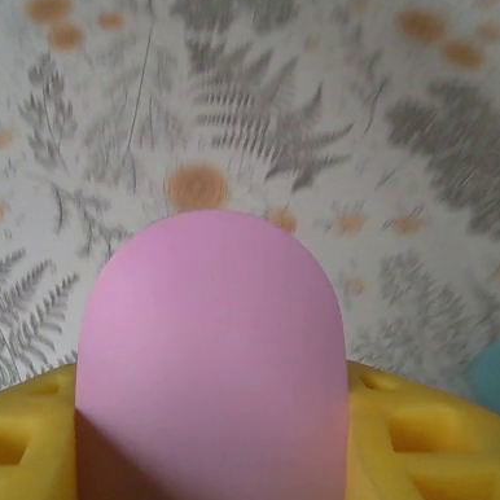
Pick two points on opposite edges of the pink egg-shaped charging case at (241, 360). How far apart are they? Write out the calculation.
Real span ≈ 3.9 cm
Edge pixels: (78, 360), (345, 360)
Span in pixels = 345 − 78 = 267 px
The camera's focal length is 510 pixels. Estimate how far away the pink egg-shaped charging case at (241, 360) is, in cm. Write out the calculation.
Distance = focal length × real span ÷ span in pixels = 510 × 3.9 ÷ 267 = 7.4 cm
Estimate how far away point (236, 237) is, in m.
0.08
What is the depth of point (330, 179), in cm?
33.3
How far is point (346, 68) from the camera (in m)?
0.39
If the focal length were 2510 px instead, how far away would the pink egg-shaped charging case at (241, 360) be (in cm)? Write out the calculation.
Distance = focal length × real span ÷ span in pixels = 2510 × 3.9 ÷ 267 = 36.7 cm
